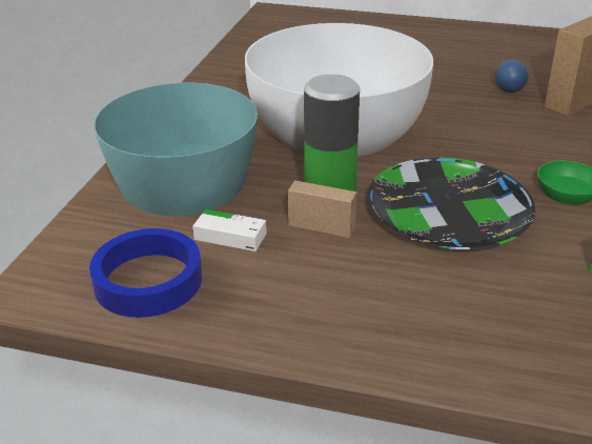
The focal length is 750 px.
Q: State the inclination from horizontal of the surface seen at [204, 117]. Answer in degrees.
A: 77 deg.
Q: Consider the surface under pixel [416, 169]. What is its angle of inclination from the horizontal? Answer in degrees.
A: 27 deg.
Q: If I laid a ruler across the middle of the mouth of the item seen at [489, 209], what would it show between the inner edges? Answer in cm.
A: 16 cm.
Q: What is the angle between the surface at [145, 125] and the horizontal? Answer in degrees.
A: 77 deg.
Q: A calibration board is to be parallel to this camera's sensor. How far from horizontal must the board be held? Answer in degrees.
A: 55 deg.
